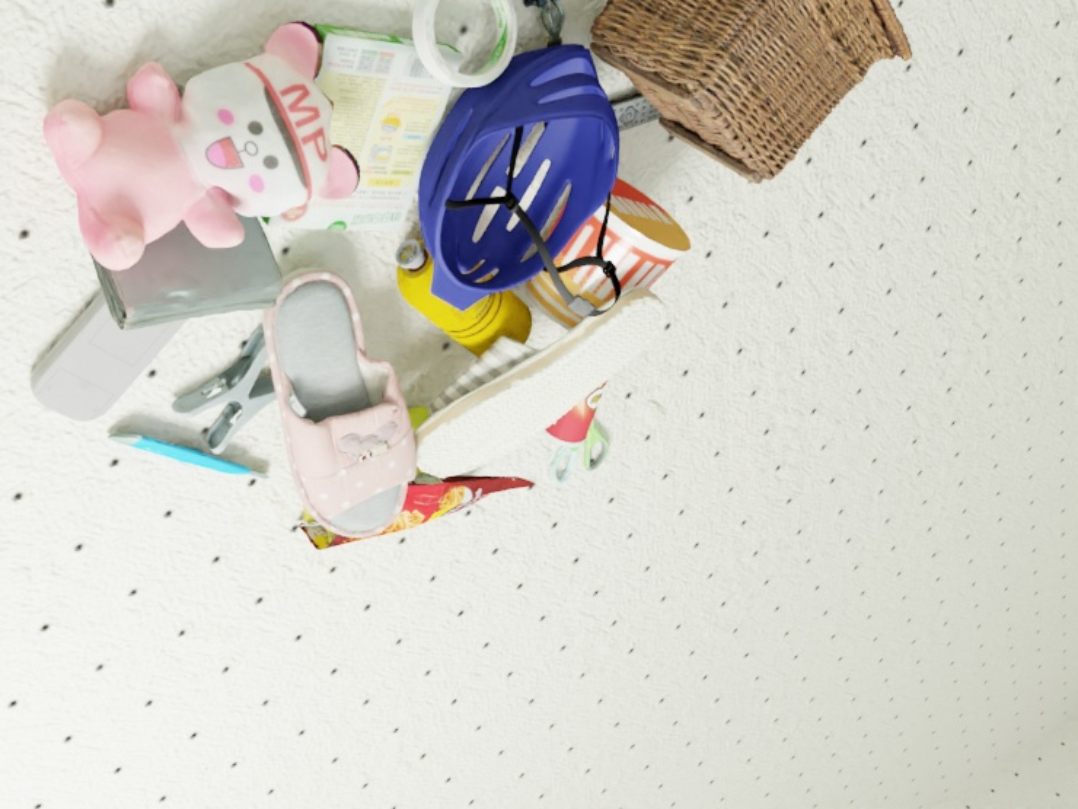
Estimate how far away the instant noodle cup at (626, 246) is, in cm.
126.2
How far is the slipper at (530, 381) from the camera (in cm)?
123.5
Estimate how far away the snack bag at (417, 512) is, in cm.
132.5
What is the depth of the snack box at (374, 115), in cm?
108.0
